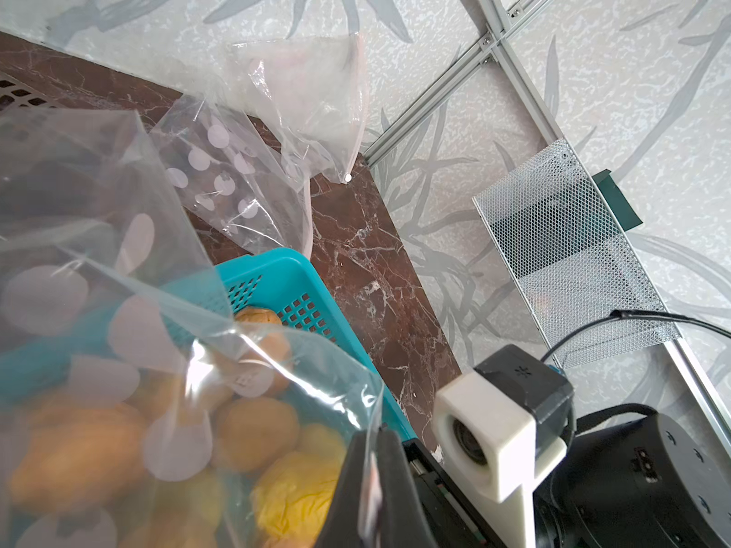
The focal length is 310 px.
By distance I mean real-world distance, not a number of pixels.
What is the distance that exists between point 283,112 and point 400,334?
0.410m

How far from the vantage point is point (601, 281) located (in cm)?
51.1

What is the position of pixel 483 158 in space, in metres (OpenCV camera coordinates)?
(0.270, -0.248, 0.692)

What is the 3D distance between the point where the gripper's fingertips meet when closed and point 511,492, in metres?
0.063

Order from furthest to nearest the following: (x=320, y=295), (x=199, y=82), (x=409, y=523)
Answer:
(x=199, y=82) > (x=320, y=295) > (x=409, y=523)

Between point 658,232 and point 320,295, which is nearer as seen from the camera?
point 320,295

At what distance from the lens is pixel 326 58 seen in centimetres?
53.9

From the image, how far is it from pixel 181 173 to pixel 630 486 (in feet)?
1.559

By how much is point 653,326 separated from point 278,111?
67.1cm

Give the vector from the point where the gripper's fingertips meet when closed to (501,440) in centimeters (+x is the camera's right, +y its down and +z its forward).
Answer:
(4.2, 0.2, 0.5)

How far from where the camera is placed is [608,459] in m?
0.155

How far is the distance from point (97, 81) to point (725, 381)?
3.285 feet

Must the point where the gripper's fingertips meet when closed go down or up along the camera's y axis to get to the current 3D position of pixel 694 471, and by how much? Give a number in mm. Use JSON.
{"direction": "down", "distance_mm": 40}

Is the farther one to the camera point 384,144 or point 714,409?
point 384,144

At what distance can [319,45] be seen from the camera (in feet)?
1.688

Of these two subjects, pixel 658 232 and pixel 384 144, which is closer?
pixel 658 232

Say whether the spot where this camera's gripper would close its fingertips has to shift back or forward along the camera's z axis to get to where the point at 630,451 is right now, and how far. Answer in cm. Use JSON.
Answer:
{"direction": "forward", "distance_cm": 5.4}

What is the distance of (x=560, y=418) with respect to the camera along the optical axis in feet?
0.358

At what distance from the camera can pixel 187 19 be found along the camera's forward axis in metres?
0.402

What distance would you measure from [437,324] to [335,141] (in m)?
0.427

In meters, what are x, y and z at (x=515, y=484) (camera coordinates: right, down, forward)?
(0.054, 0.071, 0.109)

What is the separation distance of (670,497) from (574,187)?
0.488m

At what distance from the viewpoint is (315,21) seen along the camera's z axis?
0.477m

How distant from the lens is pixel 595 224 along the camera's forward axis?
0.499 m

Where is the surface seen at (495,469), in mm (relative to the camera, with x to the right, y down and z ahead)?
(45, 62, 104)

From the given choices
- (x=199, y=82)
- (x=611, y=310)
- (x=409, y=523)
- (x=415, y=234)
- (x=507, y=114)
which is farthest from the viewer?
(x=415, y=234)

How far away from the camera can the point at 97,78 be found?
0.368 metres
